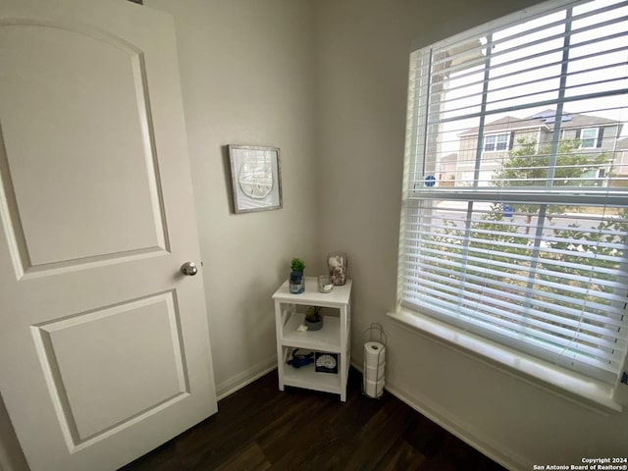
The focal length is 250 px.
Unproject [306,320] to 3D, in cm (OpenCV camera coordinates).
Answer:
(-5, 56, 166)

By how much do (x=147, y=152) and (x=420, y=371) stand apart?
5.78 feet

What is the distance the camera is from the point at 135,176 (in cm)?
104

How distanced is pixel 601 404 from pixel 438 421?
72 centimetres

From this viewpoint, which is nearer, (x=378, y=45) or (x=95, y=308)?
(x=95, y=308)

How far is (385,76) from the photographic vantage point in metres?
1.32

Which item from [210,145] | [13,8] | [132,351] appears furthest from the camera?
[210,145]

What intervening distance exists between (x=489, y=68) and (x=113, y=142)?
5.06ft

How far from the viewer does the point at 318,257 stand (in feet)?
6.36

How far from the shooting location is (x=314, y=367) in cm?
170

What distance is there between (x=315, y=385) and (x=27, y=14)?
2.04m

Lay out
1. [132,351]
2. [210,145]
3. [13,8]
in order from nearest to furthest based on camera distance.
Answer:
1. [13,8]
2. [132,351]
3. [210,145]

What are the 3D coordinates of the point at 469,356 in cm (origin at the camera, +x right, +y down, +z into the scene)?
(74, 58, 120)

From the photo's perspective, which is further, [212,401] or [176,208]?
[212,401]

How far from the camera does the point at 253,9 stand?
1388 mm

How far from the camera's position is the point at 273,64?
1.51 meters

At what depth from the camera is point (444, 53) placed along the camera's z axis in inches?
45.8

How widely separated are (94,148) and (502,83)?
162cm

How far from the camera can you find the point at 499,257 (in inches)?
43.8

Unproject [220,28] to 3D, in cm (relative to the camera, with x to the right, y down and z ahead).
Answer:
(-48, -107, 130)

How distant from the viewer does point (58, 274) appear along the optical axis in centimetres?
94

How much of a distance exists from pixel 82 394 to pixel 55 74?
48.5 inches

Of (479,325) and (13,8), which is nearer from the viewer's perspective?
(13,8)
